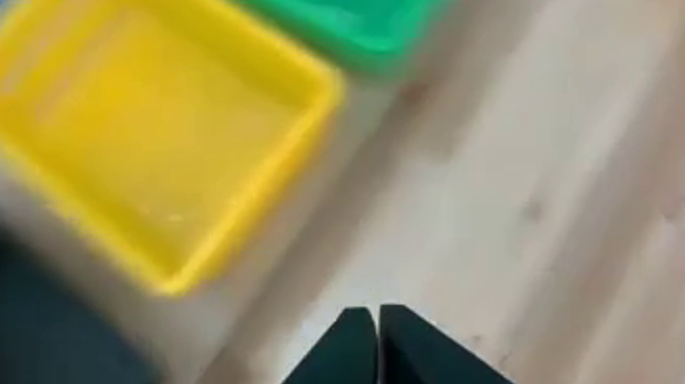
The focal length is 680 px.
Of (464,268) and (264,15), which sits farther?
(464,268)

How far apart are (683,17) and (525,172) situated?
0.123 m

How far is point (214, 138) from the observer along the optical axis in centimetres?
34.0

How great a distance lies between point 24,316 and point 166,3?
0.571 ft

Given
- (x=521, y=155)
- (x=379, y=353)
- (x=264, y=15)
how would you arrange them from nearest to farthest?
(x=379, y=353) < (x=264, y=15) < (x=521, y=155)

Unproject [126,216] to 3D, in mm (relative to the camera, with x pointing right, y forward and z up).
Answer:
(-106, 326, -12)

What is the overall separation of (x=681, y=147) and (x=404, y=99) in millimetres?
148

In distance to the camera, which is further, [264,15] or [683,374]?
[683,374]

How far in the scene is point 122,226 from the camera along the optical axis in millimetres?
298

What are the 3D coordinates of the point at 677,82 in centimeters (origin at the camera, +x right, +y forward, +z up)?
(17.8, 37.1, 5.8)

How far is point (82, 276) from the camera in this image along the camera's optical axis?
12.09 inches

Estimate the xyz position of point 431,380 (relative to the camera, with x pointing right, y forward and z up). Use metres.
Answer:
(0.010, 0.077, -0.022)

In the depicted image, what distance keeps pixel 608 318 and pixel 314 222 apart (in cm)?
15.9

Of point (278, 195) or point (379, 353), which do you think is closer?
point (379, 353)

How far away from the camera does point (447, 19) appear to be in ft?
1.307

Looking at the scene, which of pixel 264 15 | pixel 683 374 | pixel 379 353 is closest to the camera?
pixel 379 353

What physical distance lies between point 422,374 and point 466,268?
0.284m

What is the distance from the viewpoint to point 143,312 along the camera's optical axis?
315 mm

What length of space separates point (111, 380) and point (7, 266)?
0.285 feet

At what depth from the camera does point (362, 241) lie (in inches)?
14.49

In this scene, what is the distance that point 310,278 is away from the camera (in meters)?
0.366

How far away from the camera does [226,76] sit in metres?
0.344

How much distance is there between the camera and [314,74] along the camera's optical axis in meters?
0.279
